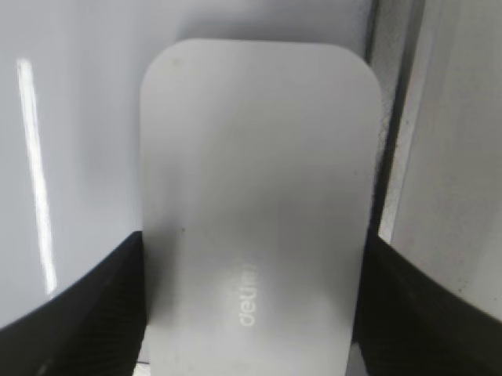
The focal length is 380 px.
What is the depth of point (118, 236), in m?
0.15
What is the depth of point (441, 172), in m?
0.14
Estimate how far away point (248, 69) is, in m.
0.10
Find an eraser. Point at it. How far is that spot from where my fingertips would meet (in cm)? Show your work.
Where the fingertips would meet: pixel (249, 254), depth ≈ 12.1 cm
Eraser: pixel (259, 157), depth ≈ 9.9 cm
Forward = object depth − fingertip depth = 9.9 − 12.1 = -2.2 cm
Right of the fingertips ≈ 0.3 cm
Down from the fingertips ≈ -3.0 cm
Distance = √(forward² + right² + down²) = √((-2.2)² + 0.3² + (-3.0)²) = 3.7 cm
